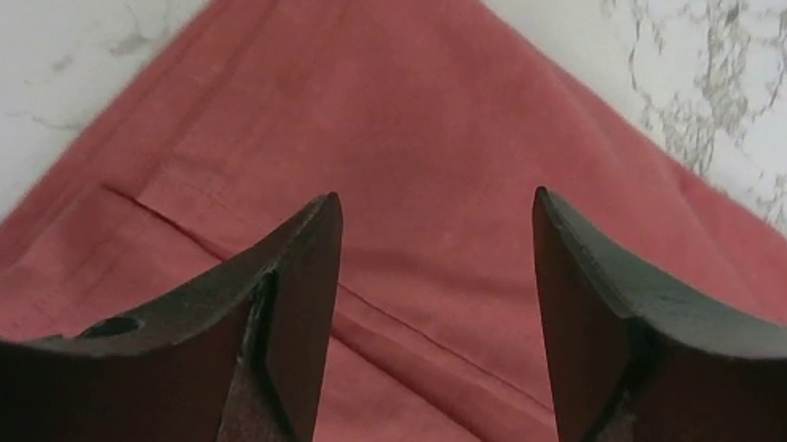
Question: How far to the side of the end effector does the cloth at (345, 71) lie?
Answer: left 1.3 inches

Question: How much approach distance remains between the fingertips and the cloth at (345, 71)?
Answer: 3.2 inches

